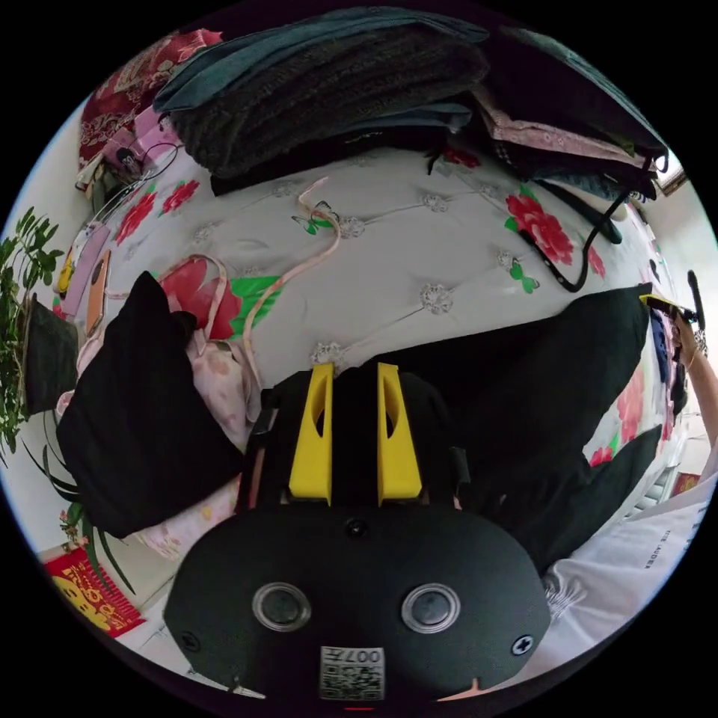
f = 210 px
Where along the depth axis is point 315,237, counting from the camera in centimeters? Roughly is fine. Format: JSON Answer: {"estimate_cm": 22}
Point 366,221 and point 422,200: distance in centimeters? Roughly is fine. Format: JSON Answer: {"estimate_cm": 9}
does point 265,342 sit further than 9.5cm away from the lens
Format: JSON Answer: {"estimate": true}
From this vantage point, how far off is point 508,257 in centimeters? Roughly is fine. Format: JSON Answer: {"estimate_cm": 23}
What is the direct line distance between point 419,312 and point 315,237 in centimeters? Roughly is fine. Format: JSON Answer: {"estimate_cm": 15}
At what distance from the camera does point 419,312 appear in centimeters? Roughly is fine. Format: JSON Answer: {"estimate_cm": 21}
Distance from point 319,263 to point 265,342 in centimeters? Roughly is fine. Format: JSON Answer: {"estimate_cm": 10}
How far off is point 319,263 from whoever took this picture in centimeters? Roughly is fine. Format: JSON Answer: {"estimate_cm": 21}
